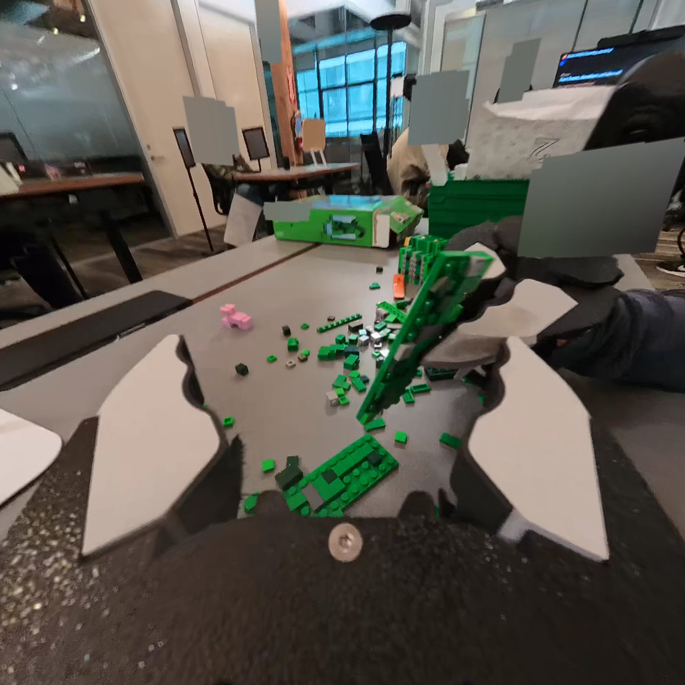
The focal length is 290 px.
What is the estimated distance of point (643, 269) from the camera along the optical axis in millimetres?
2194

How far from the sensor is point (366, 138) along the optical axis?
2.11 metres

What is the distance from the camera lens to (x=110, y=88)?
2928 millimetres

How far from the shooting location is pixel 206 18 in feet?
11.40

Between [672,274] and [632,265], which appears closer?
[632,265]

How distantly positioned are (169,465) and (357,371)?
0.751ft

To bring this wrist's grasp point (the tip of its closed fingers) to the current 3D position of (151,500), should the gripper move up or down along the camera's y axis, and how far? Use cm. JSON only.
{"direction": "down", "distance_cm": 4.2}

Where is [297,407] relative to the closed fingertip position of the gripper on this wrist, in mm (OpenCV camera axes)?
(-39, 66, 106)

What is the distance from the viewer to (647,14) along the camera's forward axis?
4.12 metres

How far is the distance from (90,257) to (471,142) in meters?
4.09

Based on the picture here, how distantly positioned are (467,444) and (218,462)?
0.197ft

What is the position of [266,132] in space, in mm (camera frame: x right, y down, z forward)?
(-1226, -3402, 4648)

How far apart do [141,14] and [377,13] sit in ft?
10.27

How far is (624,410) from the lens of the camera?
0.23 metres

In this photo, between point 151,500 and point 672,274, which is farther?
point 672,274

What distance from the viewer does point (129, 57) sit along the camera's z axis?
2985mm

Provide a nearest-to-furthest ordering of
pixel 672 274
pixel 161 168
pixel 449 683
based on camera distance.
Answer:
1. pixel 449 683
2. pixel 672 274
3. pixel 161 168

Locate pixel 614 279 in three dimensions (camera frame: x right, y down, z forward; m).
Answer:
(0.153, -0.035, 0.161)

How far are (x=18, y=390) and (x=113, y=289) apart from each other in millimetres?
2696

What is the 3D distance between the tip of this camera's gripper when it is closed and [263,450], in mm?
130

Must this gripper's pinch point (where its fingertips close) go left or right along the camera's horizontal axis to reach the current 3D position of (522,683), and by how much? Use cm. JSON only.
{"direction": "right", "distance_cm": 2.3}

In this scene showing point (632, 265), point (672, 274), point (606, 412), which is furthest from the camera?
point (672, 274)

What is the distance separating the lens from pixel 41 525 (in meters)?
0.06

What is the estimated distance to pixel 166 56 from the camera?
3255 millimetres

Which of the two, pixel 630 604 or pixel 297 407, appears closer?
pixel 630 604

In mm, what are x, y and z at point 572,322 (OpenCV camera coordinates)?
(113, -10, 142)

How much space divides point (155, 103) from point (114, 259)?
185.9 centimetres
